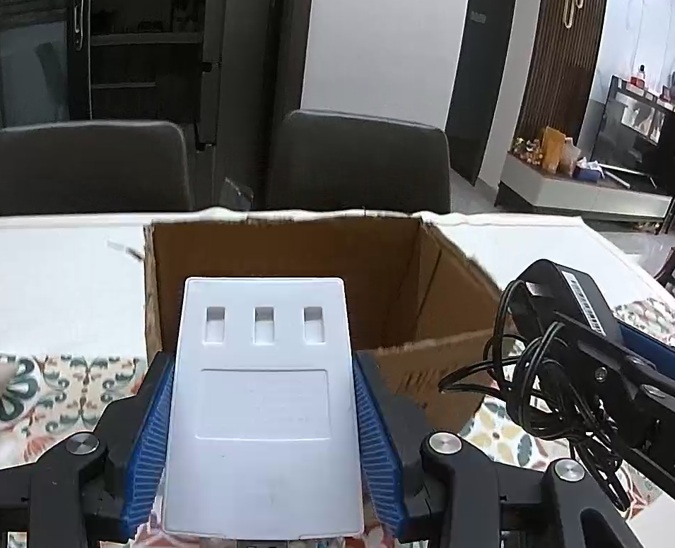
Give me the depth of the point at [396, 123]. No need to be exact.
Approximately 869 mm

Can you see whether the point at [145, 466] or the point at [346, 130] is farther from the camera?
The point at [346, 130]

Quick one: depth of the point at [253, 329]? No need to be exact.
Approximately 114 mm

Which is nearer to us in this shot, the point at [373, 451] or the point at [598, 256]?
The point at [373, 451]

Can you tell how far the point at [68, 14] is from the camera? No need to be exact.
Approximately 1026 mm

